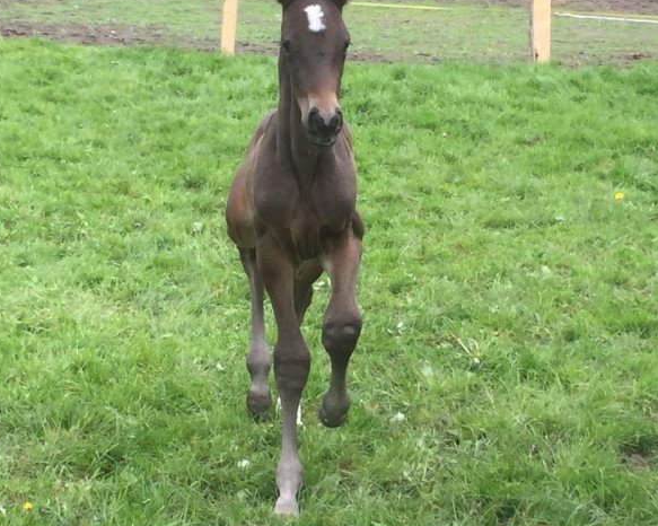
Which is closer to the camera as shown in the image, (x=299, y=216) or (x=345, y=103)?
(x=299, y=216)

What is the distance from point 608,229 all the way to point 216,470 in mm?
4258

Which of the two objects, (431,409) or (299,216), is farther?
(431,409)

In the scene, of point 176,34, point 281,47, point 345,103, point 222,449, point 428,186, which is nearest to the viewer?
point 281,47

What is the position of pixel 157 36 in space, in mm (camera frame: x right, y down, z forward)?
(-2388, -3150, 11798)

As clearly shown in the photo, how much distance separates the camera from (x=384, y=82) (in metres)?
9.91

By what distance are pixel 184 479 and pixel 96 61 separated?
25.6 feet

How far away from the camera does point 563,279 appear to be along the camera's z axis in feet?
19.7

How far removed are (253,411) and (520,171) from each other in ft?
15.6

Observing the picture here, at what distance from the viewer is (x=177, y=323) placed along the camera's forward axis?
17.3 ft

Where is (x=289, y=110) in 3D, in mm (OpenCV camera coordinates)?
(-160, -619, 3427)

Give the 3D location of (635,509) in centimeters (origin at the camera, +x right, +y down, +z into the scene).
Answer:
(126, 101, 347)

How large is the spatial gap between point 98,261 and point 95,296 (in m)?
0.57

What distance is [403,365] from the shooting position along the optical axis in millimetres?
4873

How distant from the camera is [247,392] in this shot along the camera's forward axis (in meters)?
4.32

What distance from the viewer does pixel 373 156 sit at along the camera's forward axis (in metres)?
8.31

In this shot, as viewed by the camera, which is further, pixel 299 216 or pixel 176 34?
pixel 176 34

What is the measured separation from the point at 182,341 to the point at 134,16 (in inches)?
378

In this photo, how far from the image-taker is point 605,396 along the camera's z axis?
444 cm

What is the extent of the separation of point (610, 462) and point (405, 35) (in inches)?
395

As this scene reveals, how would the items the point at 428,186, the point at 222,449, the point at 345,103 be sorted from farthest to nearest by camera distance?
the point at 345,103 → the point at 428,186 → the point at 222,449

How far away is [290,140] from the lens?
3.44 m

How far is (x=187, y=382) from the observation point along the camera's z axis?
454 cm
